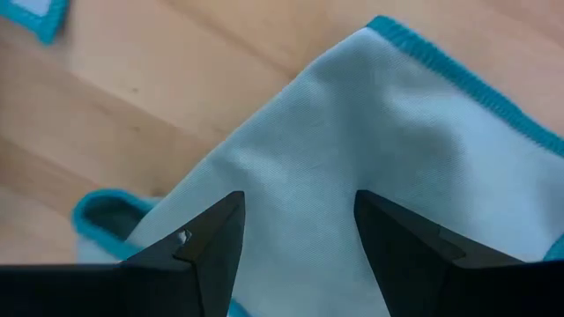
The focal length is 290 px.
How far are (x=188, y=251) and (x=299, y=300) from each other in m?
0.08

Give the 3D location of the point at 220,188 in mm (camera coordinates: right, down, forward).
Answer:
(-23, 12, 112)

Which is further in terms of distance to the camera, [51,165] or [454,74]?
[51,165]

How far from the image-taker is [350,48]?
3.74 inches

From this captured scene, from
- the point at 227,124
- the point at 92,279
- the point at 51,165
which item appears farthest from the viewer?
the point at 51,165

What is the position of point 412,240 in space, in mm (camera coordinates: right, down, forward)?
(33, 21, 71)

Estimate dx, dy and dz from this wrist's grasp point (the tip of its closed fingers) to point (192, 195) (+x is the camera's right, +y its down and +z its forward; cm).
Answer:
(-4.5, -0.4, 0.3)

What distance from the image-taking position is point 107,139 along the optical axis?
0.13 metres

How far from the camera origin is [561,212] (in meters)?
0.10

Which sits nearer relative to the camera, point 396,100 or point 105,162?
point 396,100

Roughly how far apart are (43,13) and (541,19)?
17.5 centimetres

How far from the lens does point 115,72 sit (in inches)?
4.64

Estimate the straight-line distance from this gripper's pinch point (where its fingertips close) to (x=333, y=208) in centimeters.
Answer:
1.0

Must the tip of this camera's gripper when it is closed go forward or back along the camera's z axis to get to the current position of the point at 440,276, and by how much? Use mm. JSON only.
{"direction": "back", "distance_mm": 47}

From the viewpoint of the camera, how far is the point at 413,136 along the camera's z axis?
9.8 cm

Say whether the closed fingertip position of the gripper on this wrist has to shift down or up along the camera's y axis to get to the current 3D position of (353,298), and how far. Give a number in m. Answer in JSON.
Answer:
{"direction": "down", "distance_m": 0.040}

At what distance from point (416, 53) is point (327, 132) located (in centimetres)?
3.9

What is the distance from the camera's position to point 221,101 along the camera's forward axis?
0.12 m

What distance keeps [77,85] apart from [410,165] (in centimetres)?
13.9

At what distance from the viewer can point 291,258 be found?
0.12 metres

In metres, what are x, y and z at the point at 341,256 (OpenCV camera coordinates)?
(0.024, 0.039, 0.114)

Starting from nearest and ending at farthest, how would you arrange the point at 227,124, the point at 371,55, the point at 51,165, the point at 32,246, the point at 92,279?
the point at 92,279, the point at 371,55, the point at 227,124, the point at 51,165, the point at 32,246

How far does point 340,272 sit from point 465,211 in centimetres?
5.2

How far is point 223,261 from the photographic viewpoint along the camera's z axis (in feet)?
0.24

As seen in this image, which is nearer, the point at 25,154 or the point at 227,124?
the point at 227,124

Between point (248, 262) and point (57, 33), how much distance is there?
0.399 feet

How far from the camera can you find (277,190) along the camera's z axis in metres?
0.11
